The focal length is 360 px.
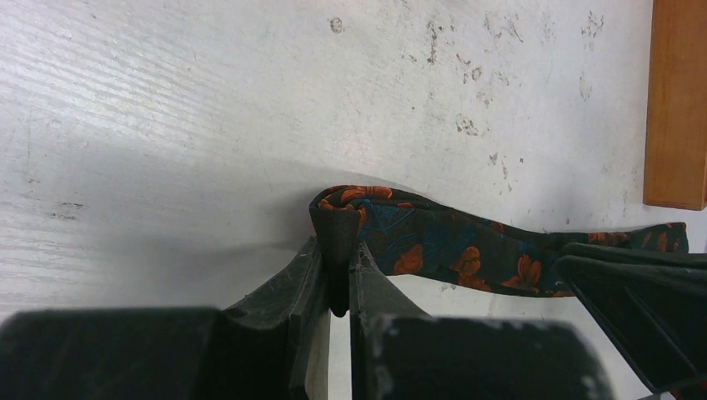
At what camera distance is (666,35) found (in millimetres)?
345

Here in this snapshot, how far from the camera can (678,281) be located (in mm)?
188

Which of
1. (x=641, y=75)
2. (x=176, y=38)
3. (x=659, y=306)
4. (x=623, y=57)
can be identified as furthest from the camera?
(x=641, y=75)

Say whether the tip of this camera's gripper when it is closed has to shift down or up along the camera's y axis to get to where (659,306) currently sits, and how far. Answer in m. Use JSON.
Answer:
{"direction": "down", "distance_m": 0.038}

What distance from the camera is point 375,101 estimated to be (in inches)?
7.04

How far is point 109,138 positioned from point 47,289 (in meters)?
0.053

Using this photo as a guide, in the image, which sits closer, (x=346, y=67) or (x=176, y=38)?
(x=176, y=38)

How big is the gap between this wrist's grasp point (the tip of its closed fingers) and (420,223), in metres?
0.049

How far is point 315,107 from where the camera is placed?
0.161 meters

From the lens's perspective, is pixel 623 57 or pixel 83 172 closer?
pixel 83 172

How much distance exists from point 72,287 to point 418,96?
17.3 centimetres

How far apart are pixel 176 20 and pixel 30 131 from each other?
0.059 meters

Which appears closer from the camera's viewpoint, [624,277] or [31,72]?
[31,72]

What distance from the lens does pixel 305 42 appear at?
155 mm

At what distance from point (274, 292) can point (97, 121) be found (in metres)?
0.087

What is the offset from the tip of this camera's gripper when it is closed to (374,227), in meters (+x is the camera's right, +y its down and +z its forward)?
(0.015, -0.007, 0.009)

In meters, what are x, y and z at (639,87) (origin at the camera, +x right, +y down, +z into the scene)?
(0.288, -0.116, 0.355)

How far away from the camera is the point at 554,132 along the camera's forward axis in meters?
0.277

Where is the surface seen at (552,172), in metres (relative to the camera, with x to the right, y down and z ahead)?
(0.158, -0.026, 0.282)

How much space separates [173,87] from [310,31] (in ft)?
0.205

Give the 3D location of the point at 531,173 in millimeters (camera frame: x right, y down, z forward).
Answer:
(133, -23, 266)

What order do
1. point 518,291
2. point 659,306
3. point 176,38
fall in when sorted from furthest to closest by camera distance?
1. point 518,291
2. point 659,306
3. point 176,38

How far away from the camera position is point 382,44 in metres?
0.177

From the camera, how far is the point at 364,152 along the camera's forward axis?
7.06 inches

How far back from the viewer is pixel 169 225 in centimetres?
13.4

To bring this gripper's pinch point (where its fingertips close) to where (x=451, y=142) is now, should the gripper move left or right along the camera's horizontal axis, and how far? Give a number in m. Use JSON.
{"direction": "right", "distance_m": 0.064}

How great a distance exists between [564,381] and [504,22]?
249 mm
